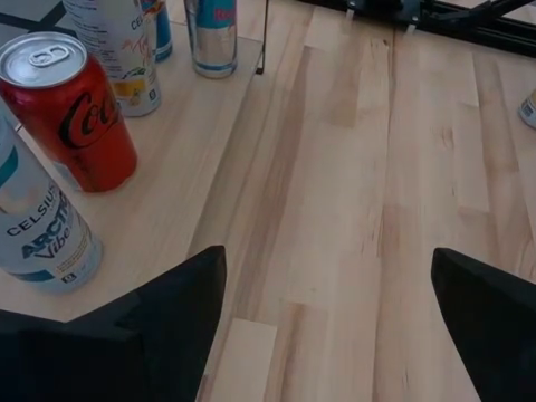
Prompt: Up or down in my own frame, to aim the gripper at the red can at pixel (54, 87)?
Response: up

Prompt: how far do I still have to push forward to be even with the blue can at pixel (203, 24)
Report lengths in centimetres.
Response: 31.2

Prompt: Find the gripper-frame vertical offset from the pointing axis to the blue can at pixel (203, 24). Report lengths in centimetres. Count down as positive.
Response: -10.4

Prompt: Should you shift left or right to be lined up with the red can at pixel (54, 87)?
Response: left

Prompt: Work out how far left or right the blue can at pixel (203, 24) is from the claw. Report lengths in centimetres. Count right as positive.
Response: -11.6

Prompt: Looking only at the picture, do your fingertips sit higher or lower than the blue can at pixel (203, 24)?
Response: Lower.

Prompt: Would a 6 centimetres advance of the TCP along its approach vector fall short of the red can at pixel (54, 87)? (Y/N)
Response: Y.

